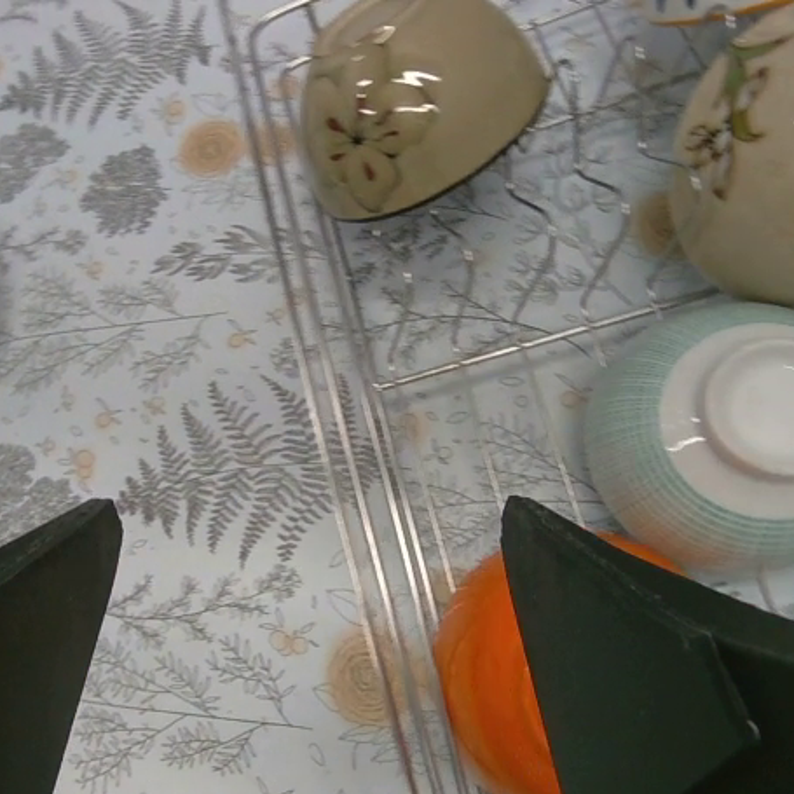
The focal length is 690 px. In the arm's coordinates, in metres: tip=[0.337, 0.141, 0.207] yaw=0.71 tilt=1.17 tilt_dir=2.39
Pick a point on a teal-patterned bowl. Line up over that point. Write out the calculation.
Teal-patterned bowl: at (730, 419)
Spot straight below the gripper: (414, 575)
Error right in the picture: about 0.119 m
Error up in the picture: about 0.044 m
Picture right, in the arm's axes = (cos(yaw), sin(yaw)) = (cos(0.71), sin(0.71)) = (0.758, 0.652)
Picture up, in the arm's axes = (-sin(yaw), cos(yaw)) = (-0.652, 0.758)
Move = error right * picture right + error up * picture up = 0.119 * (0.758, 0.652) + 0.044 * (-0.652, 0.758) = (0.062, 0.111) m
New position = tip + move = (0.337, 0.141) + (0.062, 0.111) = (0.399, 0.252) m
Distance to move = sqrt(0.062^2 + 0.111^2) = 0.127 m
Lined up already (within 0.02 m)? 0.127 >= 0.02, so no
